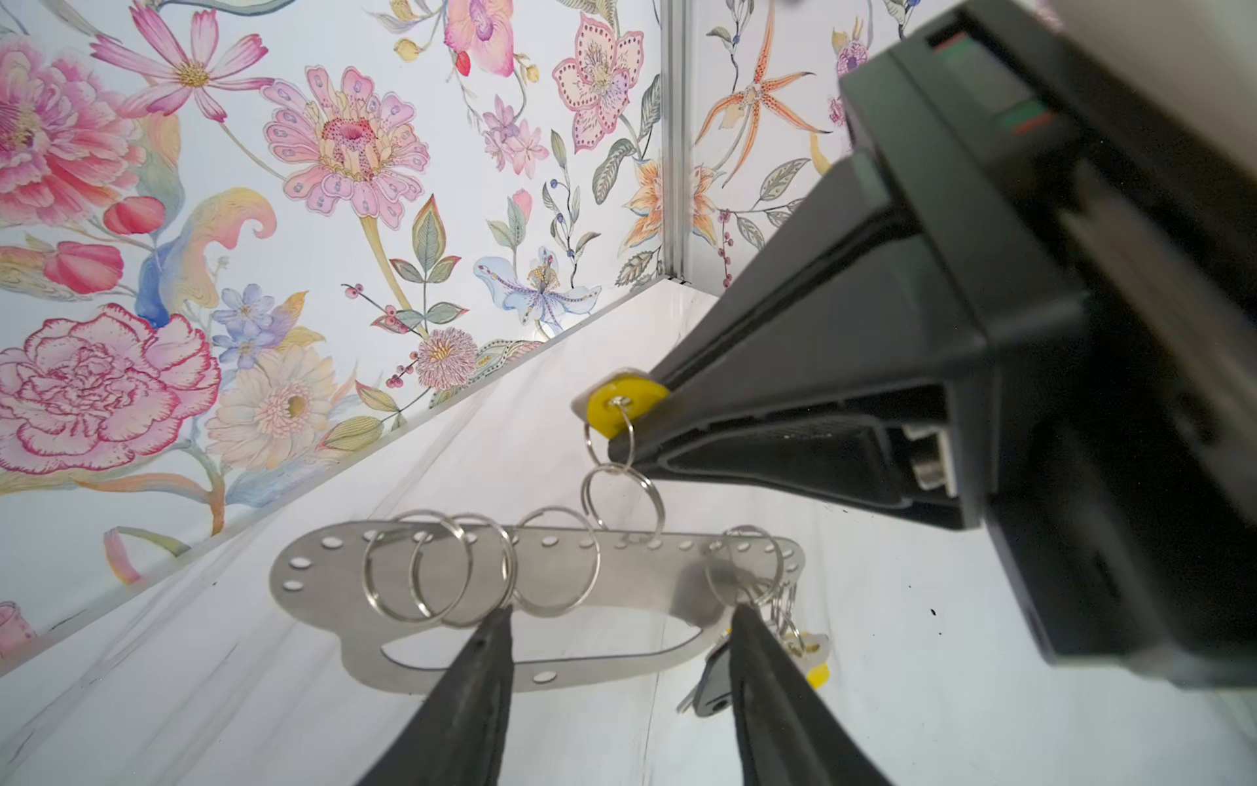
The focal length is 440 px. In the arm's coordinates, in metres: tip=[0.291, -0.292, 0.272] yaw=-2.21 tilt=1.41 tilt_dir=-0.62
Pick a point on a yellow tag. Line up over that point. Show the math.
Yellow tag: pixel (643, 391)
Where the gripper would land: below the picture
Gap right in the picture ≈ 0.009 m
Gap up in the picture ≈ 0.034 m
Picture right, in the arm's axes = (cos(yaw), sin(yaw)) = (cos(-2.21), sin(-2.21)) = (-0.597, -0.803)
Picture up, in the arm's axes = (-sin(yaw), cos(yaw)) = (0.803, -0.597)
Move = gap right × picture right + gap up × picture up = 0.009 × (-0.597, -0.803) + 0.034 × (0.803, -0.597) = (0.022, -0.028) m
New position = tip + move = (0.291, -0.292) + (0.022, -0.028) = (0.313, -0.320) m
Length of the move = √(0.022² + (-0.028)²) = 0.036 m
Lined up before moving (within 0.02 m)? 0.036 ≥ 0.02, so no
